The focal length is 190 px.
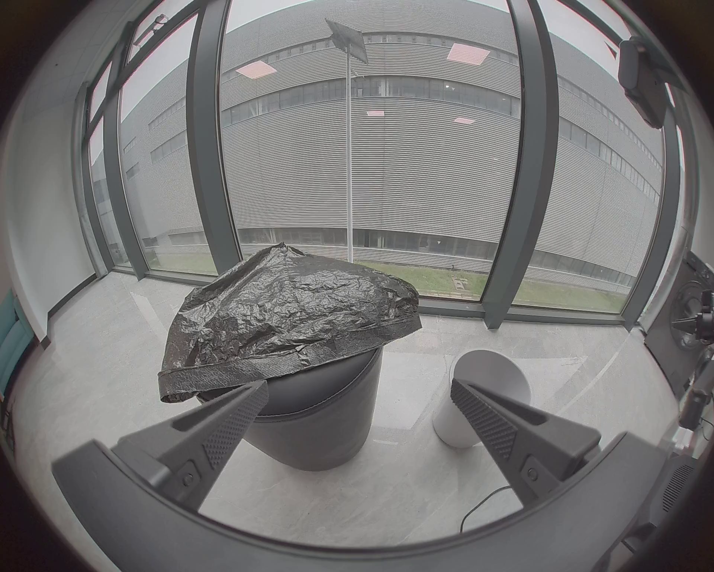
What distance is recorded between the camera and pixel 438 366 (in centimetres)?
67.4

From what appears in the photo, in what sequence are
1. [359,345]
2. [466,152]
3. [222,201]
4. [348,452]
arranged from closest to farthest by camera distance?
[359,345] → [348,452] → [466,152] → [222,201]

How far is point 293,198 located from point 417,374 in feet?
2.98

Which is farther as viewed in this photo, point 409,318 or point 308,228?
point 308,228

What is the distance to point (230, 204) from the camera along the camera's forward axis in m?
0.88

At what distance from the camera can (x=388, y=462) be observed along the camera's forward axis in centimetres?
41.1

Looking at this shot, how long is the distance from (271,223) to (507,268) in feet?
3.73

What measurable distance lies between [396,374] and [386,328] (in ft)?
1.63

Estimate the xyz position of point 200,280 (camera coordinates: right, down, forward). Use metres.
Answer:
(-1.102, -0.041, 1.139)

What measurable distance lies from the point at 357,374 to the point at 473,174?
84.5 centimetres

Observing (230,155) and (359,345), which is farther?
(230,155)

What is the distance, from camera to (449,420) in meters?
0.40

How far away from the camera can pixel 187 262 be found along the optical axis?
119.8 cm

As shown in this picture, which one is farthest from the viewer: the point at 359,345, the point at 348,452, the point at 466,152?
the point at 466,152

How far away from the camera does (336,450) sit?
0.946 ft

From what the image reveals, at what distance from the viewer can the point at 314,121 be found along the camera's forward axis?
0.63m

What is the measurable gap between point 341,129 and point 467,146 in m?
0.50

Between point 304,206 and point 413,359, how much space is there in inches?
31.89

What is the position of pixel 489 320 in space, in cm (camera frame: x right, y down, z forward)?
(65.8, 16.9, 83.5)

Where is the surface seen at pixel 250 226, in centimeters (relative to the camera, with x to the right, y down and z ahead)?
(-57.4, -32.4, 93.8)

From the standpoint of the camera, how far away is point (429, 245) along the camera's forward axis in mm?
841

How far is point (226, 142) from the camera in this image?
27.36 inches
